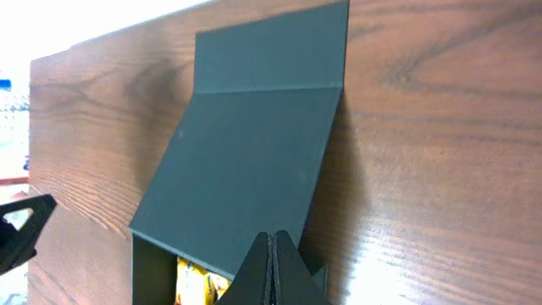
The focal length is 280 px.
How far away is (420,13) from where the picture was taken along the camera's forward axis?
21.1 cm

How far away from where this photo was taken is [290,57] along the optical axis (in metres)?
0.275

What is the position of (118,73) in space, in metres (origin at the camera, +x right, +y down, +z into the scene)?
(-0.255, -0.133, 0.466)

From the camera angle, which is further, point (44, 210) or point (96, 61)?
point (96, 61)

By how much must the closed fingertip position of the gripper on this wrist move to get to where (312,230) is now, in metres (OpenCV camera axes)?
(0.043, 0.042, 0.170)

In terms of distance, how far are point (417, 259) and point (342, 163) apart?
9.6cm

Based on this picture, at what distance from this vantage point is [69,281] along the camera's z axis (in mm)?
600

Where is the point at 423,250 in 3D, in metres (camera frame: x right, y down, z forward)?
(0.121, 0.077, 0.212)

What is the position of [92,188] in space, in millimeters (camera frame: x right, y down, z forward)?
(-340, 72, 527)

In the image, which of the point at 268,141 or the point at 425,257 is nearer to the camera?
the point at 425,257

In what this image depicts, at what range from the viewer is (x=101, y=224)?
509 mm

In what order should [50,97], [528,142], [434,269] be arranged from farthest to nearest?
[50,97] → [434,269] → [528,142]

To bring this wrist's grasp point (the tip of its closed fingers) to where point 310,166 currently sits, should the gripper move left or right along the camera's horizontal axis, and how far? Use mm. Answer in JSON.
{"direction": "right", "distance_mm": 34}

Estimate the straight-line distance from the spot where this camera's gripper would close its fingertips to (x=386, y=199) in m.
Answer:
0.165

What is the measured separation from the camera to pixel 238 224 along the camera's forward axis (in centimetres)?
23.4

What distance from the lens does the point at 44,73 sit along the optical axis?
0.667 metres

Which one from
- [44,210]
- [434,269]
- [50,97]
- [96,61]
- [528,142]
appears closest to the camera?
[528,142]

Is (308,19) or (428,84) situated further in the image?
(308,19)

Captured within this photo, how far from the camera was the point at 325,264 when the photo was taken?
0.846 ft

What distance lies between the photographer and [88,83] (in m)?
0.531

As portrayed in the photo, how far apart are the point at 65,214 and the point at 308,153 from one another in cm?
62.6

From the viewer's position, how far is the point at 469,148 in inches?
7.67

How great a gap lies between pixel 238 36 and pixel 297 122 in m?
0.135

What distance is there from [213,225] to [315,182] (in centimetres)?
10.0

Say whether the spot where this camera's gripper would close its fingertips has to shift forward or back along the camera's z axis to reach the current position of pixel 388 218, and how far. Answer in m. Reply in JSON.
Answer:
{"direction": "forward", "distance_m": 0.131}

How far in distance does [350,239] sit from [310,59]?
17.1 cm

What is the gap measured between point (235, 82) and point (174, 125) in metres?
0.121
